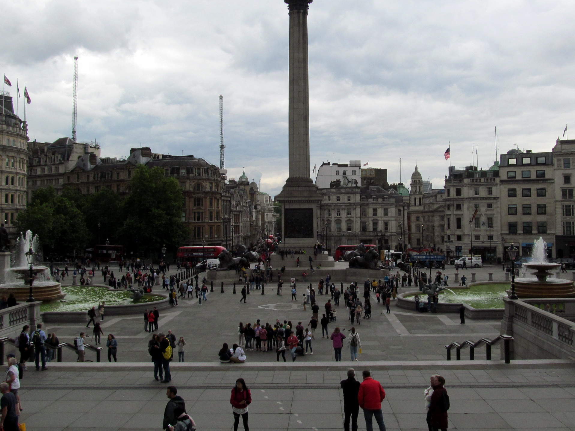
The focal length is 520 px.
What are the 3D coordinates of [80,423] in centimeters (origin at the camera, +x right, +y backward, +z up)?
(-449, -1169, -450)

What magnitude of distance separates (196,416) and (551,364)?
10.3m

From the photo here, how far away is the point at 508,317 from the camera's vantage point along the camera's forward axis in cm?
2068

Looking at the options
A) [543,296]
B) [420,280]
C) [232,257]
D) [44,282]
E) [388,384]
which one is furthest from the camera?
[232,257]

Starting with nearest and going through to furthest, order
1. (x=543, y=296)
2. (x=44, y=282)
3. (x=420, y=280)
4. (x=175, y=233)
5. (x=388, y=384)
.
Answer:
(x=388, y=384)
(x=543, y=296)
(x=44, y=282)
(x=420, y=280)
(x=175, y=233)

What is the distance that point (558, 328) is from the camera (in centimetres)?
1648

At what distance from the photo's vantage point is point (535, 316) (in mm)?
18512

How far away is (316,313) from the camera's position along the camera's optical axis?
26002 millimetres

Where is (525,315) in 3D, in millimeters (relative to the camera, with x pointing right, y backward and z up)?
(8993, -19441, -3757)

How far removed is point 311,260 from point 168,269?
2092cm

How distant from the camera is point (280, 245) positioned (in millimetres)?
56969

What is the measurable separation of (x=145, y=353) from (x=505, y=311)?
592 inches

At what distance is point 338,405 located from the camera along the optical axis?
1241 cm

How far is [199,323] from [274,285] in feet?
63.2

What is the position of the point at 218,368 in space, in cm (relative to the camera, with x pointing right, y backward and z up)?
(-203, -1557, -448)

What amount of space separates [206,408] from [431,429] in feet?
17.3

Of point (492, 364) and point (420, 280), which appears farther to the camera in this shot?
point (420, 280)

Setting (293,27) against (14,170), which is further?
(14,170)

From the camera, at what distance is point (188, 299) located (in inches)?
1530

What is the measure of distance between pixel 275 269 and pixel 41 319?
27877mm

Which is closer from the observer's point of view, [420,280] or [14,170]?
[420,280]

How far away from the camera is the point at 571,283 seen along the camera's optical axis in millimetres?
27959

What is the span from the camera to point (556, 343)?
54.1 feet
